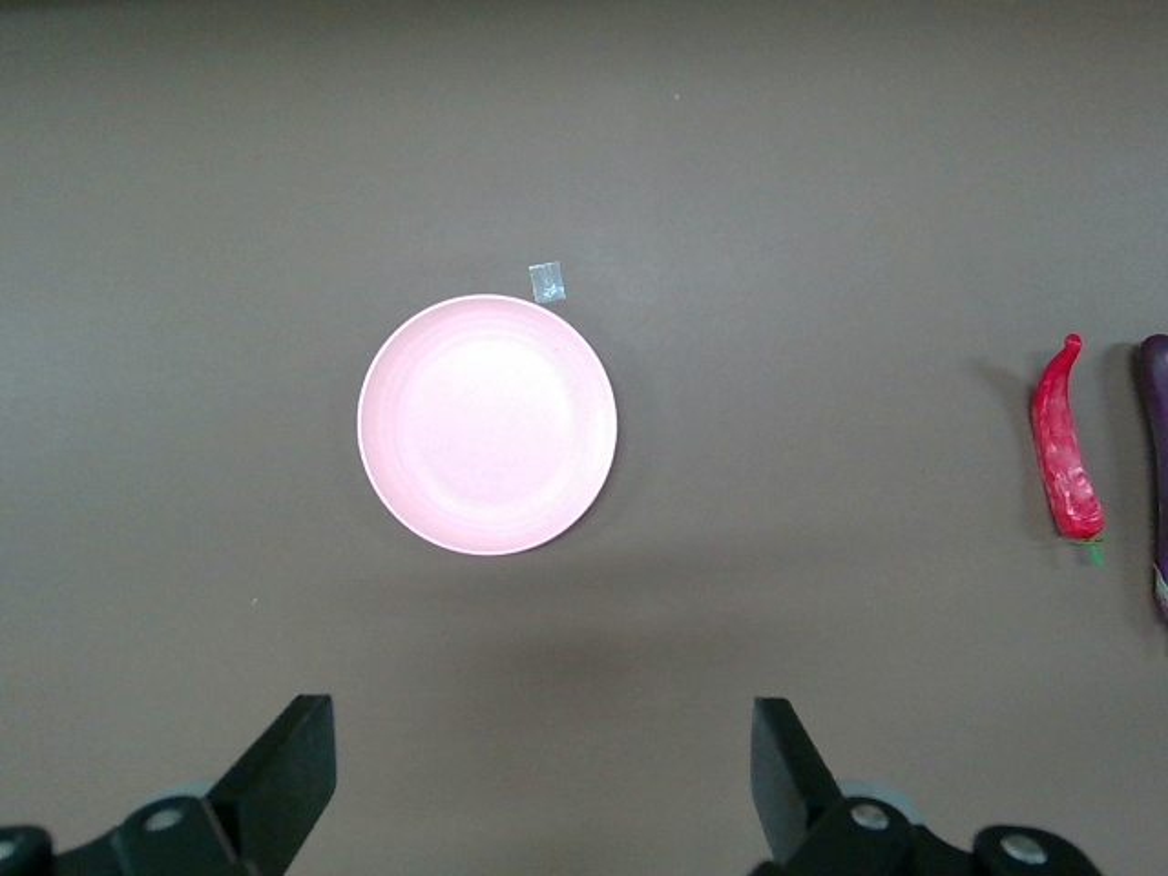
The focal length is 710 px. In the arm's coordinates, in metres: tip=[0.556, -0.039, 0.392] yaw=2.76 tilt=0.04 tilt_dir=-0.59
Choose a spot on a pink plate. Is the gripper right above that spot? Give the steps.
Pink plate: at (486, 424)
Where the gripper would land: (594, 487)
Offset right in the picture ≈ -0.083 m
Offset up in the picture ≈ 0.049 m
Picture right, in the arm's axes = (cos(yaw), sin(yaw)) = (cos(2.76), sin(2.76)) = (-0.928, 0.372)
Picture up, in the arm's axes = (-sin(yaw), cos(yaw)) = (-0.372, -0.928)
Move = offset right · picture right + offset up · picture up = -0.083 · (-0.928, 0.372) + 0.049 · (-0.372, -0.928) = (0.059, -0.076) m
Goal = tip + move = (0.556, -0.039) + (0.059, -0.076) = (0.615, -0.115) m
Distance to move = √(0.059² + (-0.076)²) = 0.096 m
Lined up (within 0.02 m)? 0.096 ≥ 0.02, so no
